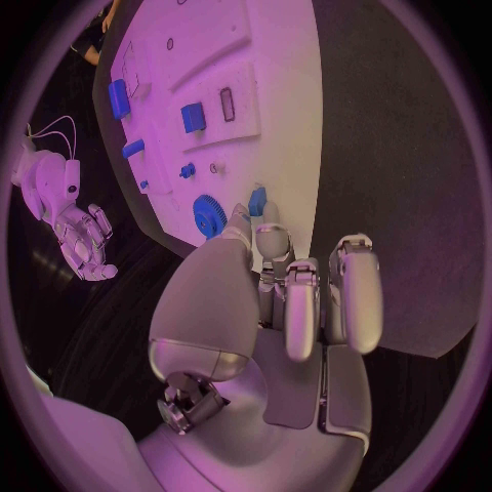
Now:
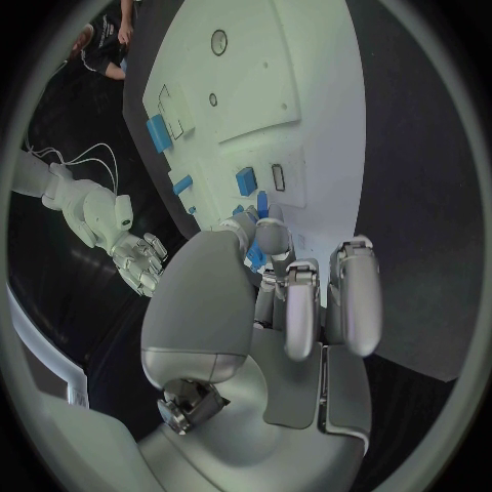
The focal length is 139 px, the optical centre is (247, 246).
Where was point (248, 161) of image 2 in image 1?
[197, 95]
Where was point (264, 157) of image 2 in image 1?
[213, 85]
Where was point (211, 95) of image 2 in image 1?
[169, 40]
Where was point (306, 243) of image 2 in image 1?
[265, 191]
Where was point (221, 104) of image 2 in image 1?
[177, 44]
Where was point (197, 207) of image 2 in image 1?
[149, 181]
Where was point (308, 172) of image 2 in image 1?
[260, 93]
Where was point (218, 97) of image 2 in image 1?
[175, 40]
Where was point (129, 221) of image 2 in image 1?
[75, 188]
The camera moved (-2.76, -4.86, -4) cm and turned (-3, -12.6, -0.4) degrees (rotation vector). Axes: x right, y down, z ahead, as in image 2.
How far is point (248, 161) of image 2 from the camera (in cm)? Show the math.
In image 1: (197, 95)
Lens distortion: too large to triangulate
Depth ≈ 14.4 cm
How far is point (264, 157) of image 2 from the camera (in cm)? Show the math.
In image 1: (213, 85)
Lens distortion: too large to triangulate
Depth ≈ 12.9 cm
